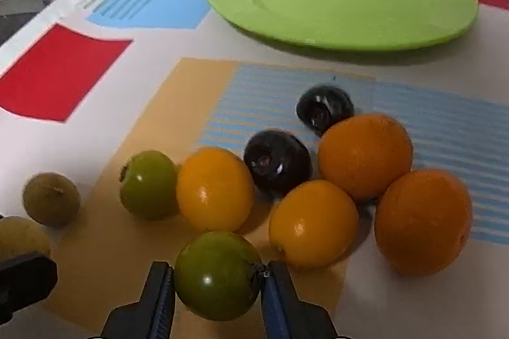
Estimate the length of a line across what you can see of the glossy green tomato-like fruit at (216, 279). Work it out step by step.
True size ~ 2.7 cm
Edges: (214, 320), (219, 231)
Size in the image = sqrt((219 - 214)**2 + (320 - 231)**2) = 89 px
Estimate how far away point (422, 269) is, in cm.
12.4
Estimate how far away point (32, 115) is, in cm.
24.6
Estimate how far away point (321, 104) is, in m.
0.180
